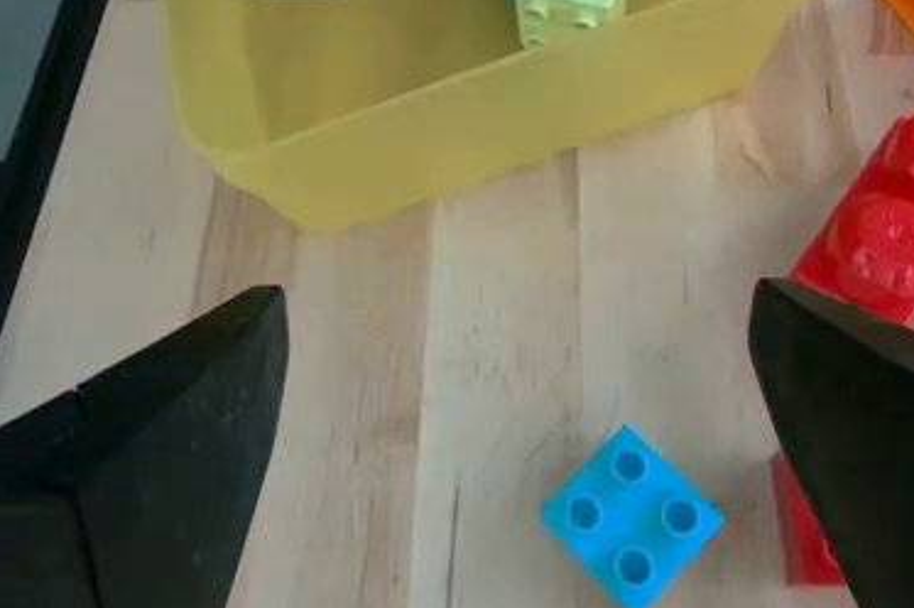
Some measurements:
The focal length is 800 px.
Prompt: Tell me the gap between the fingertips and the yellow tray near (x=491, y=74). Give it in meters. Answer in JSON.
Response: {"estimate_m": 0.113}

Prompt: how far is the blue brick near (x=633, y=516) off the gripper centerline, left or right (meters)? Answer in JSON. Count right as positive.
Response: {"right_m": 0.030}

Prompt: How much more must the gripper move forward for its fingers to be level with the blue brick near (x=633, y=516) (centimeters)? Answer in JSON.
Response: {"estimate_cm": 5.5}

